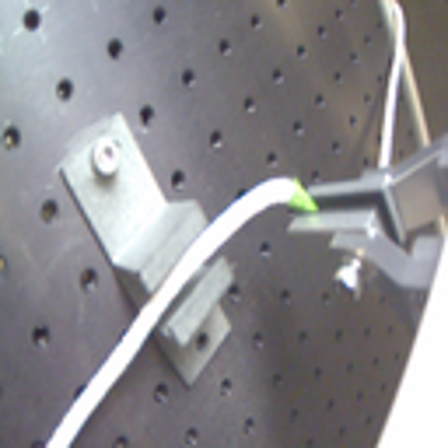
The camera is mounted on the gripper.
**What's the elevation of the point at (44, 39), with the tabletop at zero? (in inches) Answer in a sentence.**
Its height is 0.0 inches.

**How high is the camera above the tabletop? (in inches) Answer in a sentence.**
The camera is at 5.4 inches.

